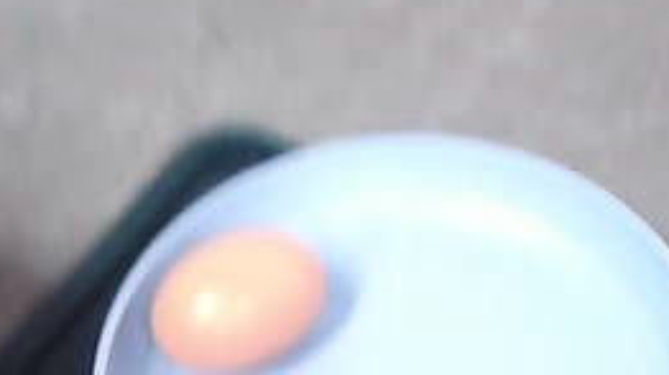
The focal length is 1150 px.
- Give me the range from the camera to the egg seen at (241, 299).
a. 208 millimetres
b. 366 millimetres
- b
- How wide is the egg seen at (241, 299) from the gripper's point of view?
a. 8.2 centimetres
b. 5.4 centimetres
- b
